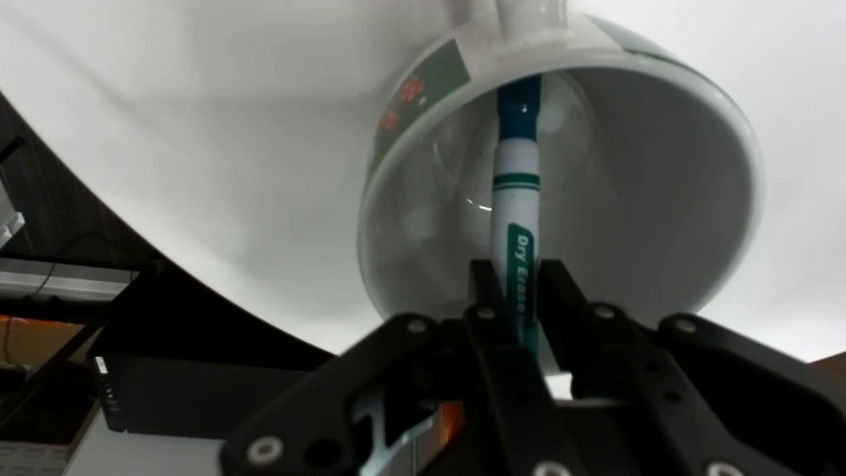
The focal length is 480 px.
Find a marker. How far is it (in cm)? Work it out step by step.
Location: (515, 159)
Edge pixels: (491, 218), (539, 219)
Span in the image = √((539 - 491)² + (219 - 218)²) = 48 px
True span ≈ 1.7 cm
Distance from the camera = focal length × true span / span in the image = 480 × 1.7 / 48 = 17.0 cm
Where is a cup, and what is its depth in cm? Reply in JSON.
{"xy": [668, 178], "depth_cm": 17.3}
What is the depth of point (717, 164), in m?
0.14
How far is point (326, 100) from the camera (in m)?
0.21
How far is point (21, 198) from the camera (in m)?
1.10
